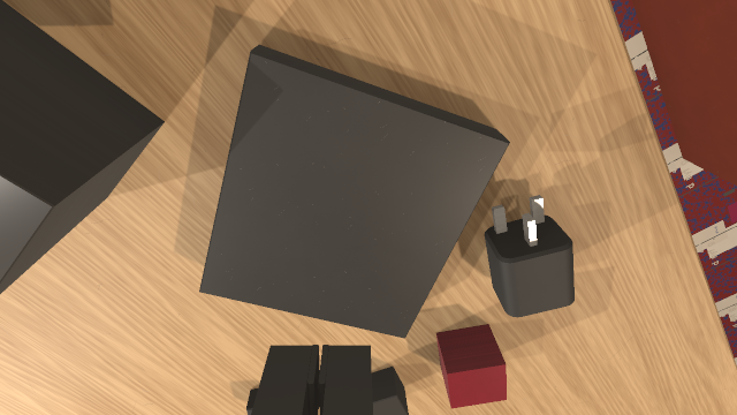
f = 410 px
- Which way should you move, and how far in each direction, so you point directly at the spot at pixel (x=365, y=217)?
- right 1.5 cm, up 0.4 cm
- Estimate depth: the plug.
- approx. 22.2 cm
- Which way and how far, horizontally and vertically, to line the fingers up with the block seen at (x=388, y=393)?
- right 3.1 cm, down 13.8 cm
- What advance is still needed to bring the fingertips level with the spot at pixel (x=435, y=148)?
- approx. 10.1 cm
